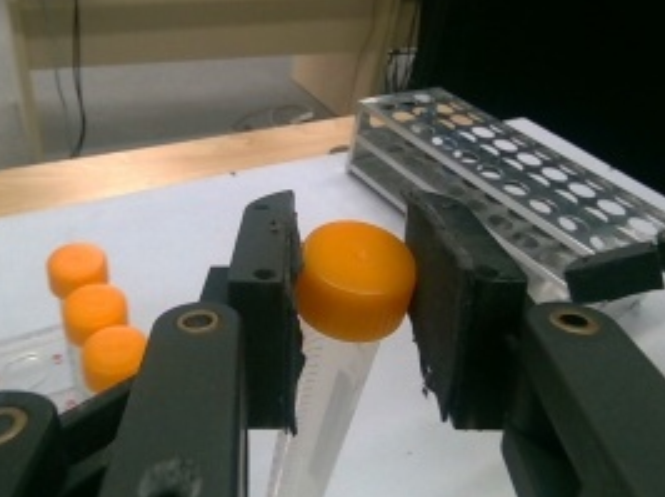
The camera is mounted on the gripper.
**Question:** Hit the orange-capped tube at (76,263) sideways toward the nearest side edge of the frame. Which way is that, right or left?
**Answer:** Left

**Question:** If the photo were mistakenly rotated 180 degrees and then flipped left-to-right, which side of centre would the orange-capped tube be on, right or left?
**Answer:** Left

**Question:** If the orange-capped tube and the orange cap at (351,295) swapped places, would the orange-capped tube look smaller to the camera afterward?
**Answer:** No

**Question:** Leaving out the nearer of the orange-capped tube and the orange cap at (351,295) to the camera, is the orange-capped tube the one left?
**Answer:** Yes

